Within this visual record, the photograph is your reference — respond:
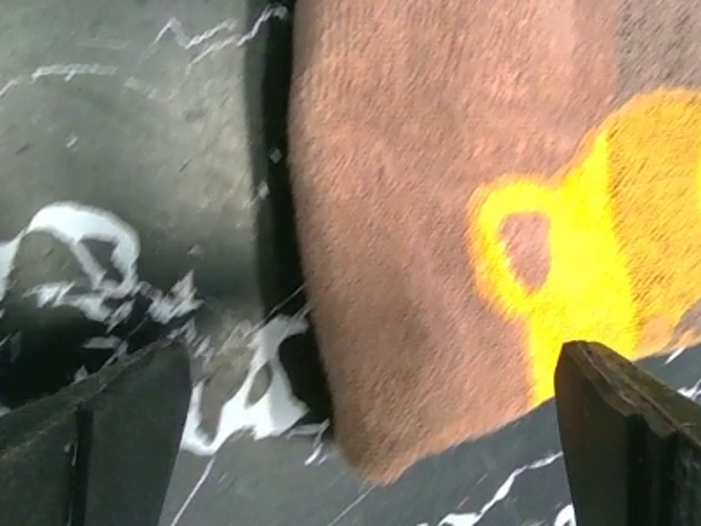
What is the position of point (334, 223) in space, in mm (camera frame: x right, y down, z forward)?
(-3, -8, 153)

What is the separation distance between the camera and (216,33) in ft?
0.485

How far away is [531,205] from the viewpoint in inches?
7.16

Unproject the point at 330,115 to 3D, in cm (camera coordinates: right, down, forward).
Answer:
(-0.4, -2.9, 14.8)

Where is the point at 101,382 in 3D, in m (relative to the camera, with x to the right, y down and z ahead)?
(-0.038, 0.018, 0.118)

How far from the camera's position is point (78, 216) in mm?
140

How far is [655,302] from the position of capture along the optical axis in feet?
0.697

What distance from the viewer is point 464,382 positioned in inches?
6.80

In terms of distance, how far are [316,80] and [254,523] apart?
0.331 feet

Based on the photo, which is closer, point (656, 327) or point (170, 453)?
point (170, 453)

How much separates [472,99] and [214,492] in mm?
104

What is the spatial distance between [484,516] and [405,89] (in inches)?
5.34

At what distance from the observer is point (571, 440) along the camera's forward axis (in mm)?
133

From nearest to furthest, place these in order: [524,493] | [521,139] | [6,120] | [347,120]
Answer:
[6,120], [347,120], [521,139], [524,493]

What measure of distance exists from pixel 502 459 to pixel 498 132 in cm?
10.4

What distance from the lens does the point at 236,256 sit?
160 mm

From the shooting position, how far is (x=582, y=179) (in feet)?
0.630

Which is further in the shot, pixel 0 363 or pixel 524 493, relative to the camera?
pixel 524 493

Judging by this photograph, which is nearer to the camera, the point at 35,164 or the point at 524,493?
the point at 35,164

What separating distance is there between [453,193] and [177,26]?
0.067 meters

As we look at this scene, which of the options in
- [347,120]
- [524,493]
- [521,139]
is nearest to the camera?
[347,120]

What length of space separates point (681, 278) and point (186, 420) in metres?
0.148

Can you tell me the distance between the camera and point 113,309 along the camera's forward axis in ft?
0.482
